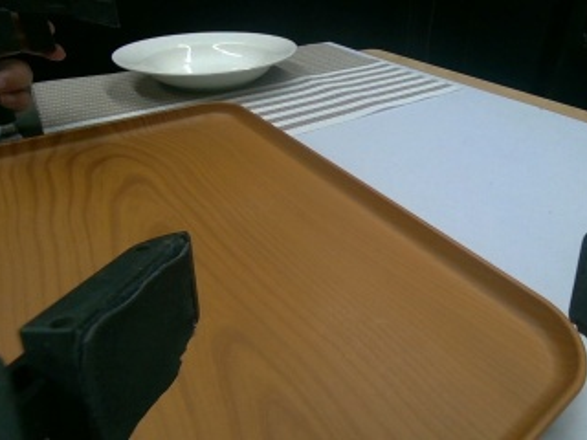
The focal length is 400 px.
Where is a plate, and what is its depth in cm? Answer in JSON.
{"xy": [208, 59], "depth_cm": 51.9}
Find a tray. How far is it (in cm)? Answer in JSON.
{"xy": [371, 338], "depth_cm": 17.9}
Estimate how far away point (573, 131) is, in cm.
39.0
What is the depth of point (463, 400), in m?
0.156
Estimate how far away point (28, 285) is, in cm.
20.1
